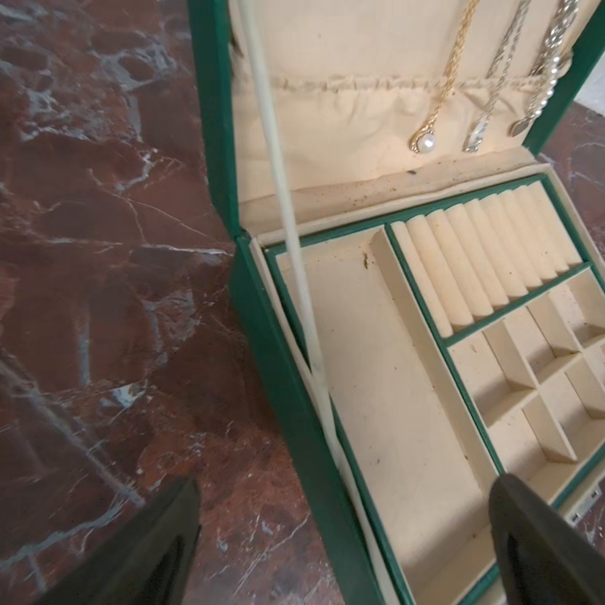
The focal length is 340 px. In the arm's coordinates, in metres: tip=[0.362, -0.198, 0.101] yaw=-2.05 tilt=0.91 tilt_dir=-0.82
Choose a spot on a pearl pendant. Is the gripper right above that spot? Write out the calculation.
Pearl pendant: pixel (425, 142)
Where the gripper would land: (273, 470)
Error right in the picture ≈ 0.058 m
Error up in the picture ≈ 0.155 m
Picture right, in the arm's axes = (cos(yaw), sin(yaw)) = (cos(-2.05), sin(-2.05)) = (-0.461, -0.887)
Picture up, in the arm's axes = (-sin(yaw), cos(yaw)) = (0.887, -0.461)
Move = error right × picture right + error up × picture up = 0.058 × (-0.461, -0.887) + 0.155 × (0.887, -0.461) = (0.111, -0.123) m
New position = tip + move = (0.362, -0.198) + (0.111, -0.123) = (0.473, -0.321) m
Length of the move = √(0.111² + (-0.123)²) = 0.166 m
Lined up (within 0.02 m)? 0.166 ≥ 0.02, so no
